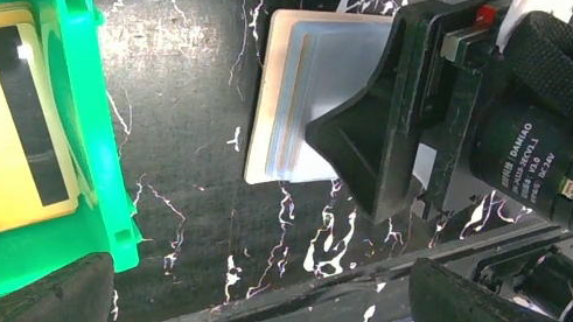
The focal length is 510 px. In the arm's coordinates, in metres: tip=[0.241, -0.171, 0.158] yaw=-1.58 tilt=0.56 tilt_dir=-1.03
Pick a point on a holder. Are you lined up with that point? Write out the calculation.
Holder: pixel (86, 95)
Where the gripper would land: (129, 98)
Gap right in the picture ~ -0.030 m
Gap up in the picture ~ 0.036 m
Picture right, in the arm's axes = (cos(yaw), sin(yaw)) = (cos(-1.58), sin(-1.58)) = (-0.009, -1.000)
Picture up, in the arm's axes = (-sin(yaw), cos(yaw)) = (1.000, -0.009)
Move = gap right * picture right + gap up * picture up = -0.030 * (-0.009, -1.000) + 0.036 * (1.000, -0.009) = (0.036, 0.030) m
Goal = tip + move = (0.241, -0.171) + (0.036, 0.030) = (0.277, -0.141) m
Distance to move = sqrt(0.036**2 + 0.030**2) = 0.047 m
Lined up (within 0.02 m)? 0.047 >= 0.02, so no
